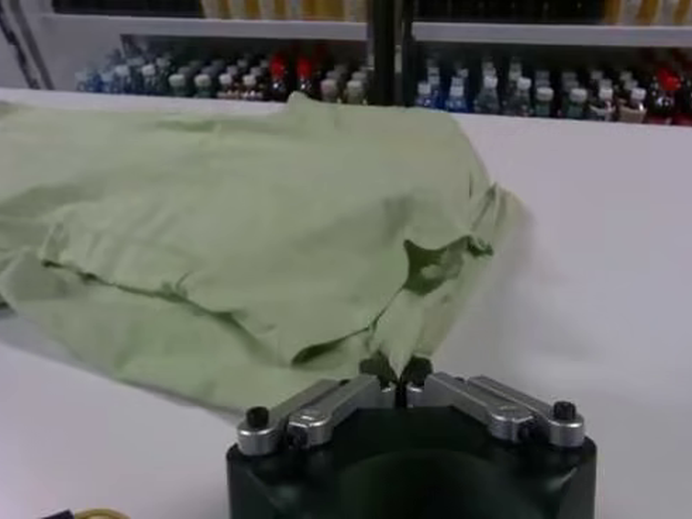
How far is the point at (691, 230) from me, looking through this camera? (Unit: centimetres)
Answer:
31.7cm, roughly.
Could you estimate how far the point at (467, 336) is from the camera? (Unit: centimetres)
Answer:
I'd say 25.7cm.
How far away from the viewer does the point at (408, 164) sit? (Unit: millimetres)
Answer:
That's 395mm.
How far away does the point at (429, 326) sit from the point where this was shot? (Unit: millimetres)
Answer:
Roughly 264mm from the viewpoint.
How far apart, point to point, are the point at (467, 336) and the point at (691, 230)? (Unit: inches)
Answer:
Around 7.9in.
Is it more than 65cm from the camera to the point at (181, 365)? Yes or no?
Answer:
No
